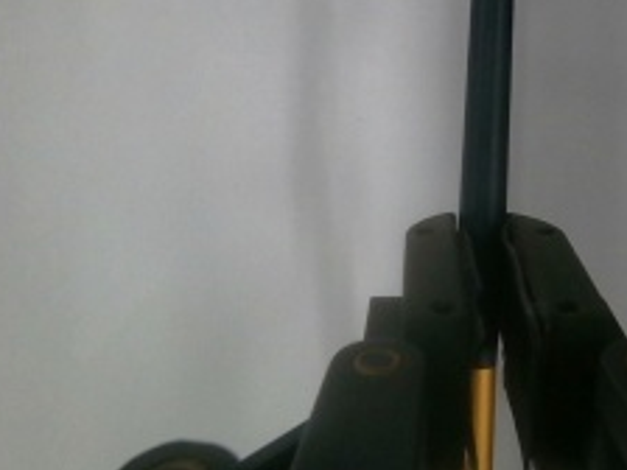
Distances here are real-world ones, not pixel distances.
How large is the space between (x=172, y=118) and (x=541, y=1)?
9.7cm

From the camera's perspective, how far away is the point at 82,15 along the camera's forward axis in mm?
157

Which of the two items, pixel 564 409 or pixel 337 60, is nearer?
pixel 564 409

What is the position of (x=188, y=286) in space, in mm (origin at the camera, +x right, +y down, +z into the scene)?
(-30, 13, 157)

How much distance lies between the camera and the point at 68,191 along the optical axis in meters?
0.16

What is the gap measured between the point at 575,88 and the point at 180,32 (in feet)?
0.33

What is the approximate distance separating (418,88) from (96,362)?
10.4cm

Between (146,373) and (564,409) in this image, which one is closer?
(564,409)

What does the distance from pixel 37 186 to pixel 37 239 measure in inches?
0.50

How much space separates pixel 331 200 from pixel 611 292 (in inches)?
2.99

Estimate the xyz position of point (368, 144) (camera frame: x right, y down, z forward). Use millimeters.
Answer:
(14, -23, 152)

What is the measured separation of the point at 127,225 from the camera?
158 millimetres

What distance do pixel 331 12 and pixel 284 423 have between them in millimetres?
104

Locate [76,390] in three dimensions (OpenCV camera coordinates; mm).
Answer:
(-56, 38, 160)

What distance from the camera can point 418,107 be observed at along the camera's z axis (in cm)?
15.1

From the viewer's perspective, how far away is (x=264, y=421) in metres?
0.16

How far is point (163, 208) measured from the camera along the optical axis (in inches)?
6.19

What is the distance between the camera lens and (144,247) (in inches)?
6.22

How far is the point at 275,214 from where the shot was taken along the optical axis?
0.15 m

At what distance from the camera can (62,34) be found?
0.16 metres
